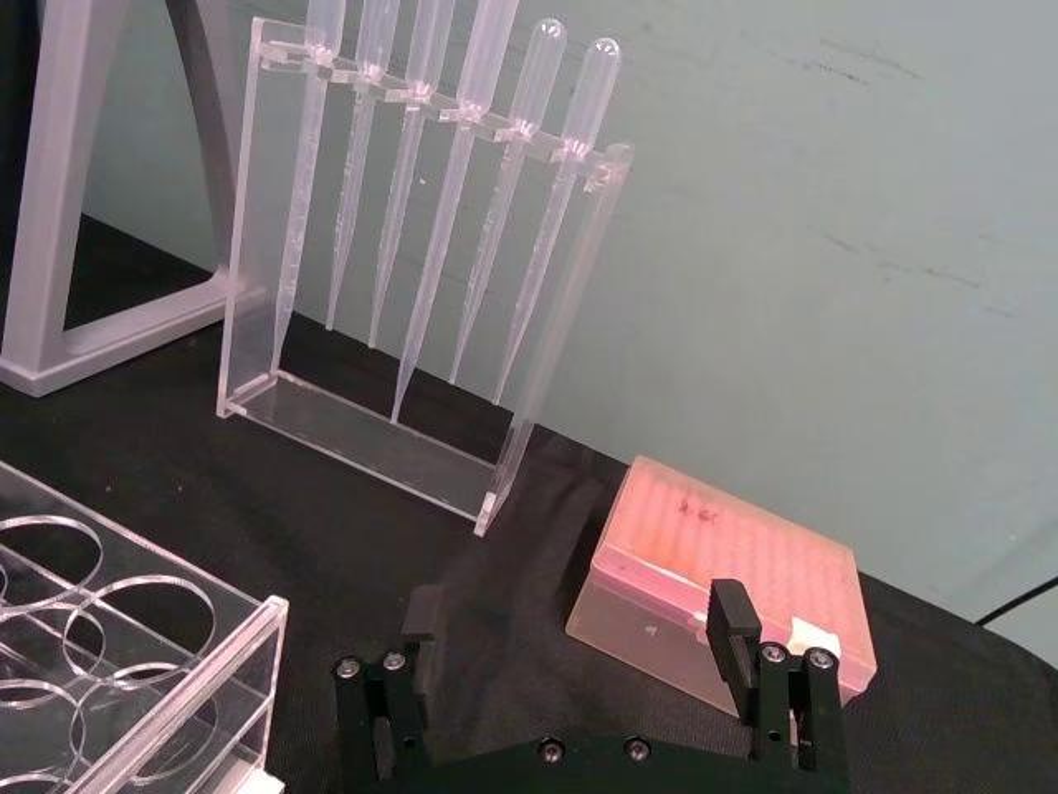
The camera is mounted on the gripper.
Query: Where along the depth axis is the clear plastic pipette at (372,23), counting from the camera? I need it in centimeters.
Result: 25.8 cm
